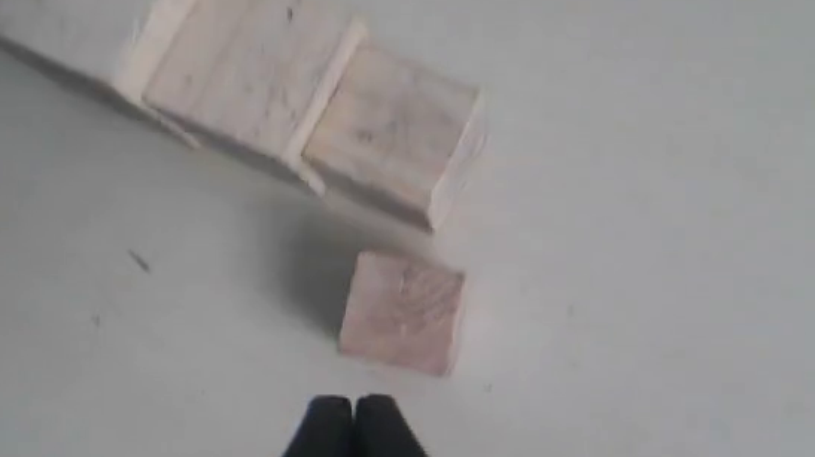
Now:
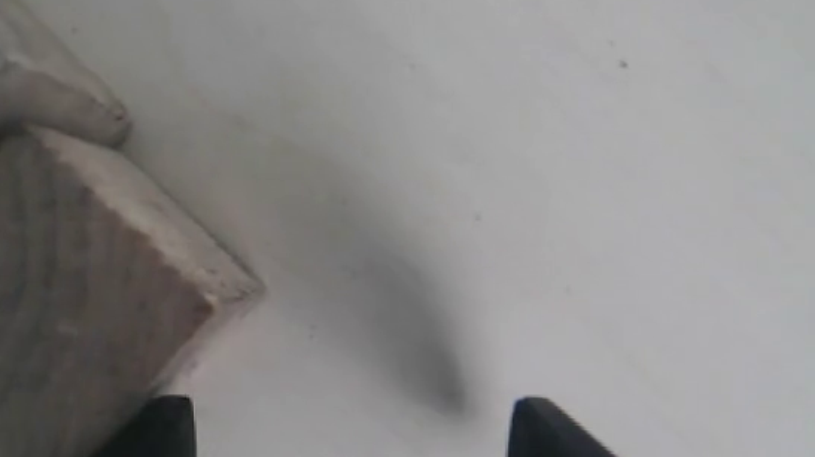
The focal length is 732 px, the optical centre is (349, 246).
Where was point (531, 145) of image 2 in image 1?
[694, 90]
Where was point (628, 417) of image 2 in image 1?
[792, 204]
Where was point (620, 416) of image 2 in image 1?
[787, 204]
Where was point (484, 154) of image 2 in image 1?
[672, 100]
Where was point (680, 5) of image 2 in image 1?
[745, 6]
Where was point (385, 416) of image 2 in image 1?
[663, 239]
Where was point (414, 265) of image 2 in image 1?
[654, 162]
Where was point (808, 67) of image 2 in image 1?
out of view
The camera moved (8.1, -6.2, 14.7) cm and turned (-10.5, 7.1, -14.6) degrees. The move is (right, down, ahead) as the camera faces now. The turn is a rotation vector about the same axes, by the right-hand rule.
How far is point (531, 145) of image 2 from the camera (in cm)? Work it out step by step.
Match in image 1: (694, 90)
Lens distortion: small
Without the rotation = (694, 90) rotated by (10.5, -7.1, 14.6) degrees = (646, 39)
Disparity in x = 646 - 531 = 115 px
Pixels from centre = 646 - 349 = 297 px
Depth = (focal length * move right - pixels from centre * move ahead) / disparity = (732 * 8.1 - 297 * 14.7) / 115 = (5929.2 - 4365.9) / 115 = 1563.3 / 115 = 13.6 cm
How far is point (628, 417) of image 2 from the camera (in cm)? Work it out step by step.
Match in image 1: (792, 204)
Lens distortion: small
Without the rotation = (792, 204) rotated by (10.5, -7.1, 14.6) degrees = (695, 173)
Disparity in y = 173 - 417 = -244 px
Pixels from centre = 173 - 246 = -73 px
Depth = (focal length * move down - pixels from centre * move ahead) / disparity = (732 * (-6.2) - (-73) * 14.7) / (-244) = (-4538.4 - (-1073.1)) / (-244) = -3465.3 / (-244) = 14.2 cm
